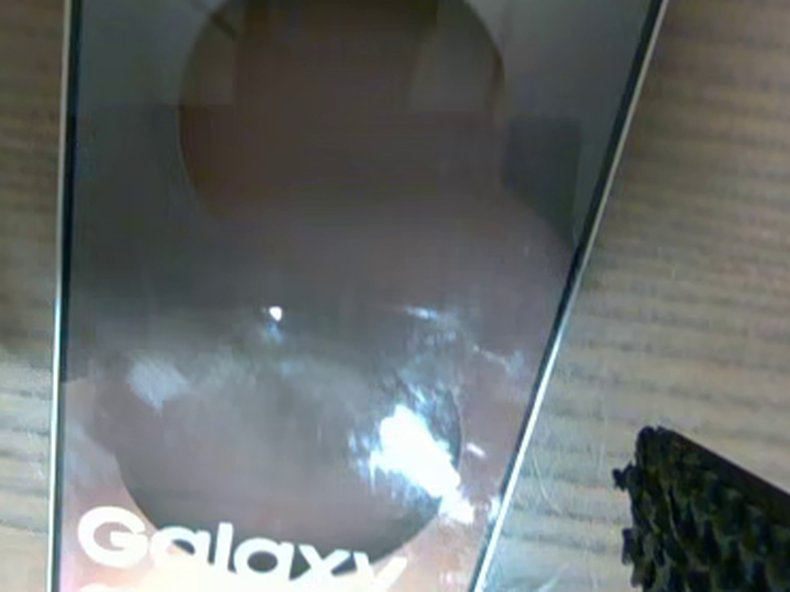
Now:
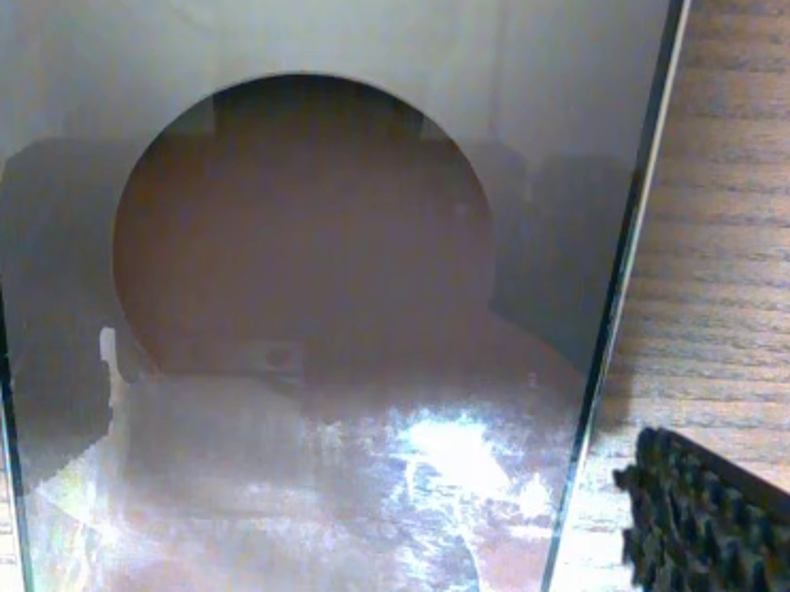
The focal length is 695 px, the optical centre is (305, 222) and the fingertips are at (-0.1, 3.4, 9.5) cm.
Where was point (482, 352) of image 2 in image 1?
[483, 222]
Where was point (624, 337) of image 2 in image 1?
[607, 233]
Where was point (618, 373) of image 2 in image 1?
[597, 266]
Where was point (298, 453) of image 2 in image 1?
[318, 303]
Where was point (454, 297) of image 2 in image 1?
[468, 164]
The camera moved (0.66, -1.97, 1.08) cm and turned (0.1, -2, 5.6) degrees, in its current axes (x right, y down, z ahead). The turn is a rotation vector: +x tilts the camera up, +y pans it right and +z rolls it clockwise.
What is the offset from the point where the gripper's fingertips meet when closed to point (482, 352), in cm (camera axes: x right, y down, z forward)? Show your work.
Same point in image 1: (483, 222)
Lens distortion: small
With the camera's turn undone = (483, 222) rotated by (-0.1, 2, -5.6) degrees = (508, 204)
Shift in y = 204 - 352 = -148 px
Pixels from centre = 204 - 222 = -18 px
Depth = (focal length * move down - pixels from centre * move ahead) / shift = (695 * (-1.97) - (-18) * 1.08) / (-148) = (-1369.15 - (-19.44)) / (-148) = -1349.71 / (-148) = 9.1 cm
Right of the camera = (x - centre x) * depth / focal length = (482 - 305) * 9.1 / 695 = 2.3 cm
Down from the camera = (y - centre y) * depth / focal length = (352 - 222) * 9.1 / 695 = 1.7 cm
From the fingertips = (right, down, depth) - fingertips = (2.3, 1.7, 9.1) - (-0.1, 3.4, 9.5) = (2.4, -1.7, -0.4) cm
If I closed now, would that point be between the fingertips? maybe
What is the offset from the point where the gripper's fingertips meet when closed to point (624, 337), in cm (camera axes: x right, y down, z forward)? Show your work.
Same point in image 1: (607, 233)
Lens distortion: small
With the camera's turn undone = (607, 233) rotated by (-0.1, 2, -5.6) degrees = (636, 203)
Shift in y = 203 - 337 = -134 px
Pixels from centre = 203 - 222 = -19 px
Depth = (focal length * move down - pixels from centre * move ahead) / shift = (695 * (-1.97) - (-19) * 1.08) / (-134) = (-1369.15 - (-20.52)) / (-134) = -1348.63 / (-134) = 10.1 cm
Right of the camera = (x - centre x) * depth / focal length = (624 - 305) * 10.1 / 695 = 4.6 cm
Down from the camera = (y - centre y) * depth / focal length = (337 - 222) * 10.1 / 695 = 1.7 cm
From the fingertips = (right, down, depth) - fingertips = (4.6, 1.7, 10.1) - (-0.1, 3.4, 9.5) = (4.7, -1.7, 0.6) cm
If I closed now, would that point be between the fingertips? maybe
